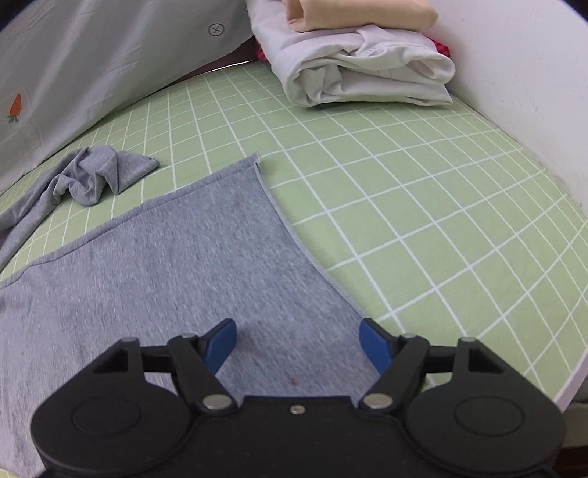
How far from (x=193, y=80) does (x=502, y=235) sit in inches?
22.53

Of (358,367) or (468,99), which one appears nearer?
(358,367)

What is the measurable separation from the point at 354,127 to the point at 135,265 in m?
0.27

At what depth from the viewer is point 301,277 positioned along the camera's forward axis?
0.19 metres

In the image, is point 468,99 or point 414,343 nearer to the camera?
point 414,343

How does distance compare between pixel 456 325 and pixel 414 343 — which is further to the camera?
pixel 456 325

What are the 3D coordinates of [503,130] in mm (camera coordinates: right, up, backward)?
(313, 190, -301)

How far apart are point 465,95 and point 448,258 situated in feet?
1.14

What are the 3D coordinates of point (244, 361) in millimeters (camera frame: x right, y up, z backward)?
(-33, -64, -151)

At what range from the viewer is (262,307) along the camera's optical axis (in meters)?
0.17

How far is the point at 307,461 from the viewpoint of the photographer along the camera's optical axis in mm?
39

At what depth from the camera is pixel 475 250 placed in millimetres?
190

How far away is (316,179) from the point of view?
240 mm

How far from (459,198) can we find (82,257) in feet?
1.19

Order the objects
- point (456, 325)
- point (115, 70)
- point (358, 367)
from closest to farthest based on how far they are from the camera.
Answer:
point (358, 367)
point (456, 325)
point (115, 70)

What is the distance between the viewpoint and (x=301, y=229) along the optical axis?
8.25 inches

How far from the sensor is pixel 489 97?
29.3 cm

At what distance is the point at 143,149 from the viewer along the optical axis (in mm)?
302

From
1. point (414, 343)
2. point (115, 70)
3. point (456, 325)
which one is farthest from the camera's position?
point (115, 70)

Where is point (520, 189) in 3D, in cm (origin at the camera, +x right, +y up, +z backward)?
(25.0, 7.4, -22.9)

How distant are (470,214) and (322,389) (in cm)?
19.6

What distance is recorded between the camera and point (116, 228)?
220 mm

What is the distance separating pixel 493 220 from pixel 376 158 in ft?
0.43
